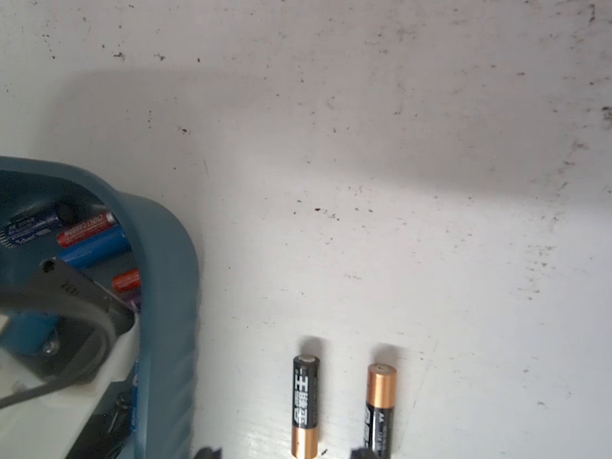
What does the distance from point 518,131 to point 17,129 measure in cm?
28.0

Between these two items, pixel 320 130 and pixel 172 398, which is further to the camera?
pixel 320 130

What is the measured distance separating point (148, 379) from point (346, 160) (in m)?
0.131

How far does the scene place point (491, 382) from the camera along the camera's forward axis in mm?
180

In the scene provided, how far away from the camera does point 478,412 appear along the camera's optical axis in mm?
181

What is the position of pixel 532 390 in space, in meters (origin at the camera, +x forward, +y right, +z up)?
(0.177, 0.104, -0.071)

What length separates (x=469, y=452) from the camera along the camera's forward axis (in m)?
0.182

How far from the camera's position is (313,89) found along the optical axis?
19.3 cm

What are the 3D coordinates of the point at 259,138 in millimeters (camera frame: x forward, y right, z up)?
(198, -25, 44)

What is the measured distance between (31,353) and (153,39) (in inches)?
6.37

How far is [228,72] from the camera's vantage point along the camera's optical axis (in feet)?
0.655

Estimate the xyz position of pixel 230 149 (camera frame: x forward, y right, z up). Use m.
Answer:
(0.200, -0.041, 0.039)

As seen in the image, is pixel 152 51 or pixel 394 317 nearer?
pixel 394 317

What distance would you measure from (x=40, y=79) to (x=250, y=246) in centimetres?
16.3

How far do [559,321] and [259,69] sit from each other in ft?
0.594

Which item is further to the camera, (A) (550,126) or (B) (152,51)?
(B) (152,51)

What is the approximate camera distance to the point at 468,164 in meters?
0.181

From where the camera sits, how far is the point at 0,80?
22.5 centimetres

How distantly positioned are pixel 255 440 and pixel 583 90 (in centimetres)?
22.3

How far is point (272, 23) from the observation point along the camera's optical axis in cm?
19.6

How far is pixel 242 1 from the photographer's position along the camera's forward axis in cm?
19.8
